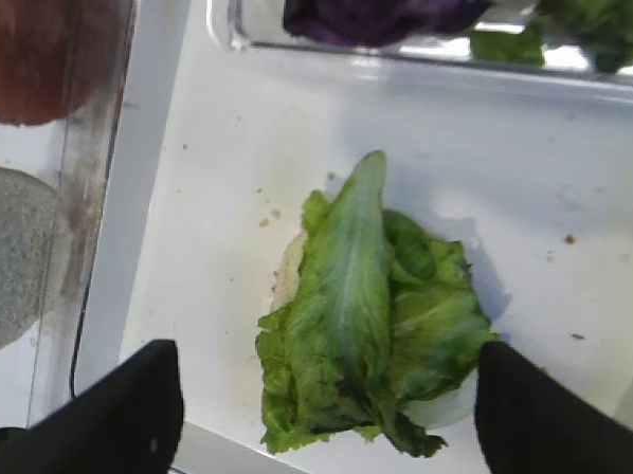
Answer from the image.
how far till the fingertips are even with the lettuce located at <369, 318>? 7.3 centimeters
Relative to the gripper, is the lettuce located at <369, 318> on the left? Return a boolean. False
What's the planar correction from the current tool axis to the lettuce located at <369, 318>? 1.6 centimeters to the right; 2.7 centimeters down
